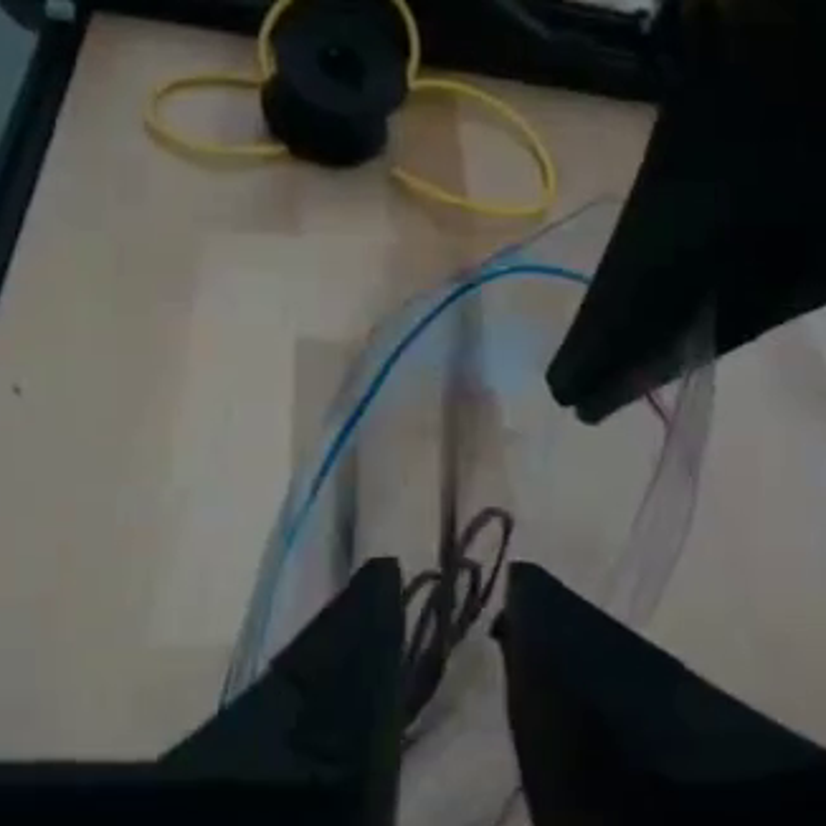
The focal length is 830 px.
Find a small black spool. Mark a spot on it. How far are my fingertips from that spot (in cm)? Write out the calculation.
Where the fingertips would meet: pixel (445, 599), depth: about 10.9 cm
Small black spool: pixel (335, 89), depth: about 38.8 cm
Forward = object depth - fingertip depth = 38.8 - 10.9 = 27.9 cm
Right of the fingertips: about -2.5 cm
Down from the fingertips: about -19.3 cm
Total distance = sqrt(forward^2 + right^2 + down^2) = sqrt(27.9^2 + (-2.5)^2 + (-19.3)^2) = 34.0 cm
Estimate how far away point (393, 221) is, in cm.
39.7
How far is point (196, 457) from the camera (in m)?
0.300
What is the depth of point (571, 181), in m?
0.444
